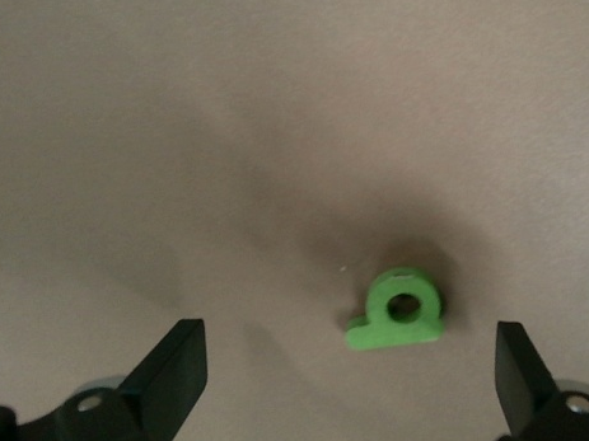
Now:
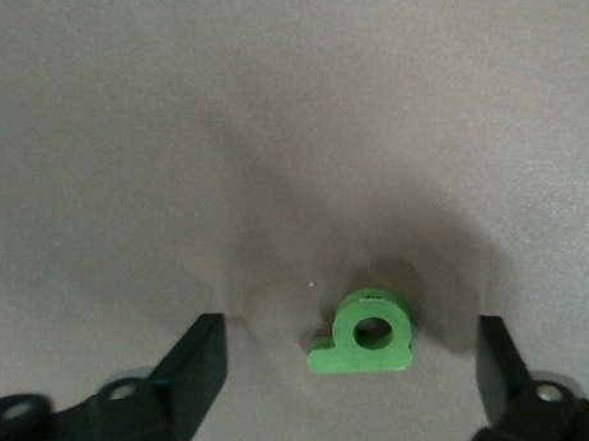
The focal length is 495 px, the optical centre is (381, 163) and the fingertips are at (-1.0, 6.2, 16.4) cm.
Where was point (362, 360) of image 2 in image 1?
[396, 334]
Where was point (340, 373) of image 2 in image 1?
[377, 348]
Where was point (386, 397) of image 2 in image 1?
[421, 367]
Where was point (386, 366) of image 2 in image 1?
[419, 338]
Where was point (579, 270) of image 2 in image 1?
out of view
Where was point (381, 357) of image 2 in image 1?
[413, 330]
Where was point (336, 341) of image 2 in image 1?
[371, 318]
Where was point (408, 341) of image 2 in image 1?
[438, 313]
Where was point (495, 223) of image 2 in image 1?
[508, 197]
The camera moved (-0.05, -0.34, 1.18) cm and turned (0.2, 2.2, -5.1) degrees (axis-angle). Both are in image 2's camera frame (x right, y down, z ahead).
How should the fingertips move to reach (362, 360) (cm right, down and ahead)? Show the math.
In image 1: (396, 334)
Lens distortion: small
With the camera's turn undone = (396, 334) rotated by (-0.2, -2.2, 5.1) degrees = (362, 336)
Parallax in y = 336 - 360 = -24 px
Pixels from centre = 336 - 163 = 173 px
Depth = (focal length × move down - pixels from centre × move ahead) / parallax = (495 × (-0.34) - 173 × 1.18) / (-24) = (-168.3 - 204.14) / (-24) = -372.44 / (-24) = 15.5 cm
Right of the camera = (x - centre x) × depth / focal length = (362 - 381) × 15.5 / 495 = -0.6 cm
Down from the camera = (y - centre y) × depth / focal length = (360 - 163) × 15.5 / 495 = 6.2 cm
From the fingertips = (right, down, depth) - fingertips = (-0.6, 6.2, 15.5) - (-1.0, 6.2, 16.4) = (0.4, 0.0, -0.9) cm
Would the fingertips close on that exact spot? yes
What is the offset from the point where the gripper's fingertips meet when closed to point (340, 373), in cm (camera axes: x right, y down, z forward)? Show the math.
In image 1: (377, 348)
Lens distortion: small
With the camera's turn undone = (377, 348) rotated by (-0.2, -2.2, 5.1) degrees = (341, 348)
Parallax in y = 348 - 373 = -25 px
Pixels from centre = 348 - 163 = 185 px
Depth = (focal length × move down - pixels from centre × move ahead) / parallax = (495 × (-0.34) - 185 × 1.18) / (-25) = (-168.3 - 218.3) / (-25) = -386.6 / (-25) = 15.5 cm
Right of the camera = (x - centre x) × depth / focal length = (340 - 381) × 15.5 / 495 = -1.3 cm
Down from the camera = (y - centre y) × depth / focal length = (373 - 163) × 15.5 / 495 = 6.6 cm
From the fingertips = (right, down, depth) - fingertips = (-1.3, 6.6, 15.5) - (-1.0, 6.2, 16.4) = (-0.3, 0.4, -0.9) cm
Would the fingertips close on that exact spot? yes
